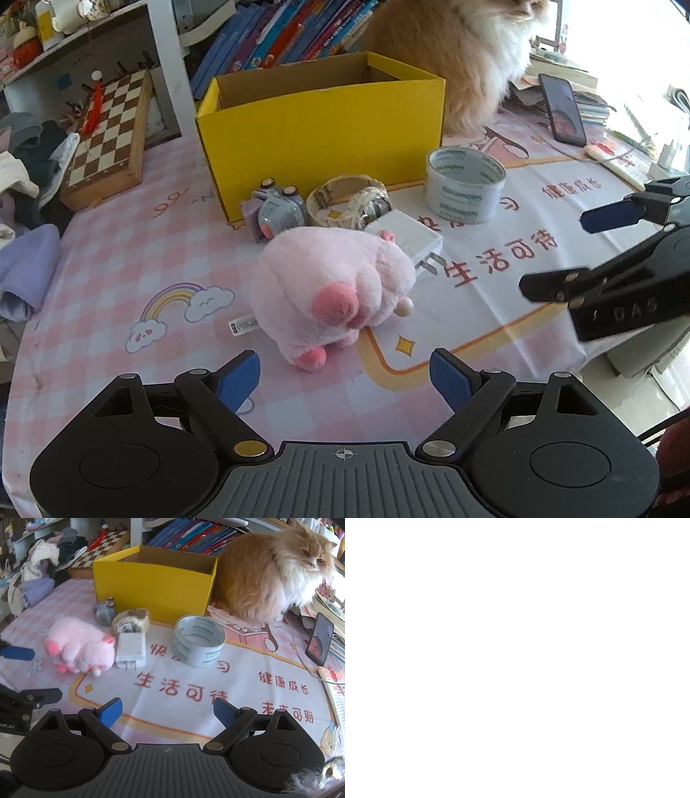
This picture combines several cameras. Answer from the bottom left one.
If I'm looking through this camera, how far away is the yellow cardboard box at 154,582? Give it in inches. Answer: Approximately 10.2 inches
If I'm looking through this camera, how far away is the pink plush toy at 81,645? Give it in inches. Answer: Approximately 7.4 inches
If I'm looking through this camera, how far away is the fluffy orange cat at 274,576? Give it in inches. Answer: Approximately 10.6 inches
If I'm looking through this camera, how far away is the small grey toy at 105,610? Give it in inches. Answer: Approximately 10.8 inches
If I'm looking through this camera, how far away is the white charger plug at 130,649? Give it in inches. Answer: Approximately 9.1 inches
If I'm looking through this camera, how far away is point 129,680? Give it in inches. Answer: Approximately 8.9 inches
